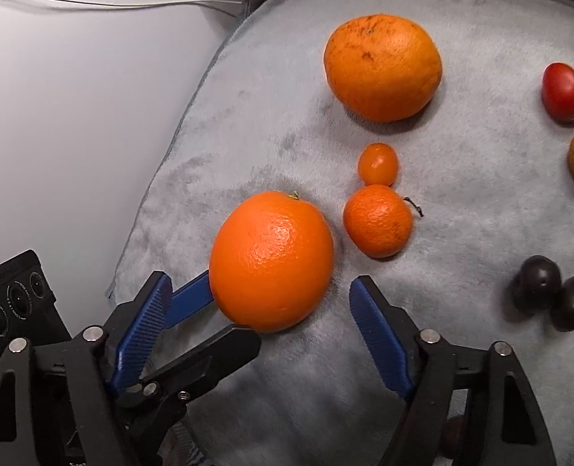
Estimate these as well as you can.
The spot at x=472, y=120 from the spot at x=204, y=54, distance in centimetres? Digits only. 30.8
From this vantage point, how far off is the spot at x=403, y=52 in centimetres? Digits only. 11.2
Give a pixel on a smaller fruit, and its distance along the optical axis in centimetres. Don't guess: give 'can't see it' if it isn't shown. x=377, y=163, 14.2 cm
